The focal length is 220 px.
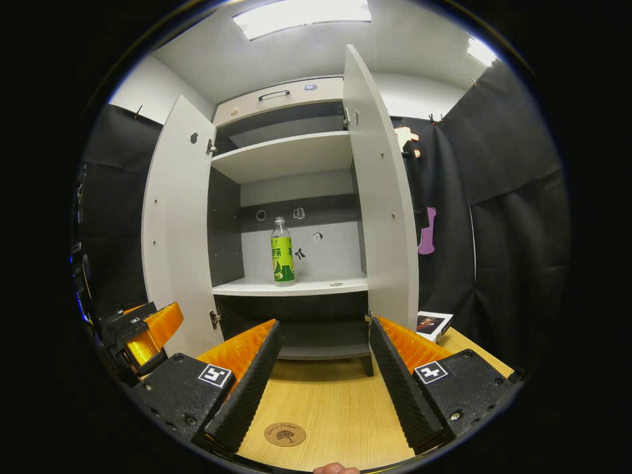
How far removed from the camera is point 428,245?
1.027 metres

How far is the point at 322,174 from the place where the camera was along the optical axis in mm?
774

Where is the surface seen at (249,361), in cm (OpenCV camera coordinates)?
(-3.6, 7.4, 8.8)

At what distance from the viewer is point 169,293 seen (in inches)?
16.14

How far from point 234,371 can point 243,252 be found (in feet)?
2.622

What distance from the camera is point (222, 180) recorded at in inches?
27.12

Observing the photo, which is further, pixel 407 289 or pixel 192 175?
pixel 192 175

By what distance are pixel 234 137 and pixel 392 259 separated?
75.4 centimetres

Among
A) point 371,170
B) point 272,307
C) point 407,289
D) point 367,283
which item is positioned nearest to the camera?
point 407,289

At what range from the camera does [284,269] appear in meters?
0.602

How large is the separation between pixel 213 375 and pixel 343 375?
65.0 cm

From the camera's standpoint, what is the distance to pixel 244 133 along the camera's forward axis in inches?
25.96

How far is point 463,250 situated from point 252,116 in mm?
1328

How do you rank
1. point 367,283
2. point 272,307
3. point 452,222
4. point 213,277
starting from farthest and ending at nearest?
point 452,222
point 272,307
point 213,277
point 367,283

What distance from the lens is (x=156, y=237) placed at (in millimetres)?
390

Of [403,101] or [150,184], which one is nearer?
[150,184]

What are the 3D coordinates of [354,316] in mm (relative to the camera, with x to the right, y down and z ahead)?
(158, 371, 795)

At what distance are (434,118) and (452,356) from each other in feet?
5.457

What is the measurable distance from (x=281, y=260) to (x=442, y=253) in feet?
3.075

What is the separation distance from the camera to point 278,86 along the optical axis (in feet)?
1.765

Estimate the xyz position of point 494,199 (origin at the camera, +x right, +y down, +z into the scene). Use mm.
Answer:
(992, -250, 829)

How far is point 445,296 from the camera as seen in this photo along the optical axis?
104.3 cm

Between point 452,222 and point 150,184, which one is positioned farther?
point 452,222
